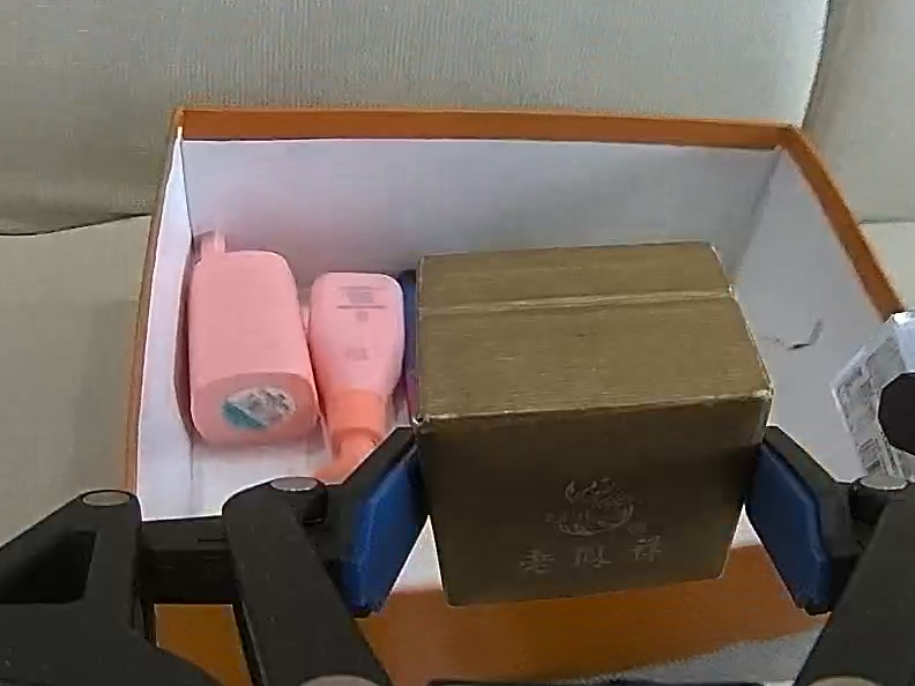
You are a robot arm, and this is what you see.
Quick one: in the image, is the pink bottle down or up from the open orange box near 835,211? down
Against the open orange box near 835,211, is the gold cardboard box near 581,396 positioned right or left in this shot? left
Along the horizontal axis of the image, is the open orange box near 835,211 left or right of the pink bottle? right
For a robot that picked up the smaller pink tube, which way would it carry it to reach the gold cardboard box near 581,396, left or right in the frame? right
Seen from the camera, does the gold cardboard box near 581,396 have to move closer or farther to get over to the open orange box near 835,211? farther
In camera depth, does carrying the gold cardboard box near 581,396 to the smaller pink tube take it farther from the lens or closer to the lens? farther
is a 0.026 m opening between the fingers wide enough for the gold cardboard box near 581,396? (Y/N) N
